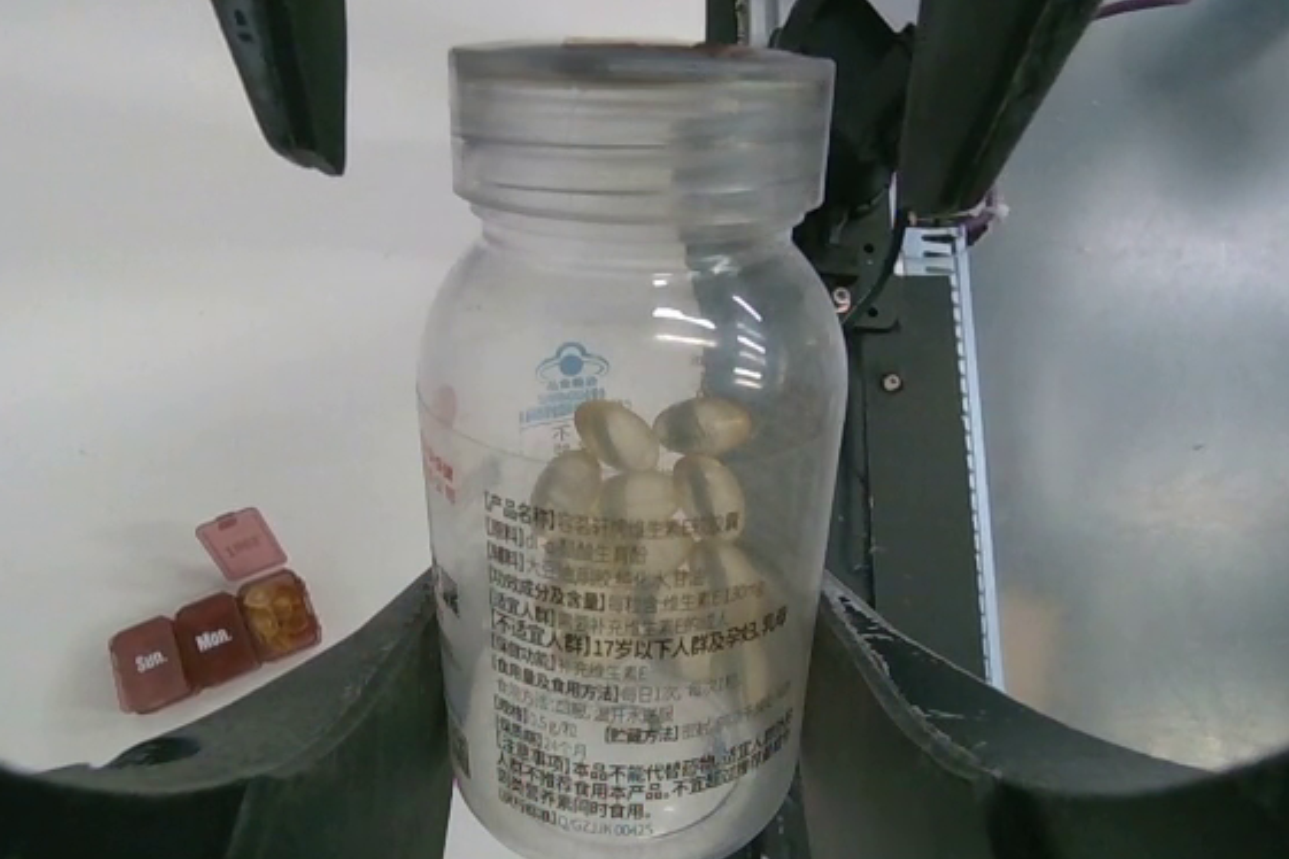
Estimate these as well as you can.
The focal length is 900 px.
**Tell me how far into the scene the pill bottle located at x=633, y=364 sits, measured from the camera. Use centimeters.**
9.2 centimeters.

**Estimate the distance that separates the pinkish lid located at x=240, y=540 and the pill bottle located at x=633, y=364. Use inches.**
14.2 inches.

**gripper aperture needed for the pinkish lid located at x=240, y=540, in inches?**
1.1 inches.

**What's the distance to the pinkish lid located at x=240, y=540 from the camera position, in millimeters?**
402 millimeters.

